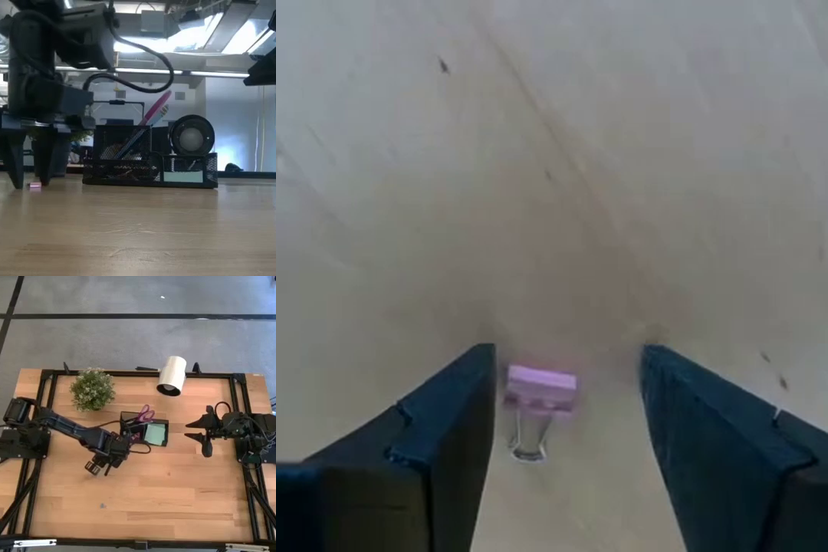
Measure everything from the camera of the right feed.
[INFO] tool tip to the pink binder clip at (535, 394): 0.010 m.
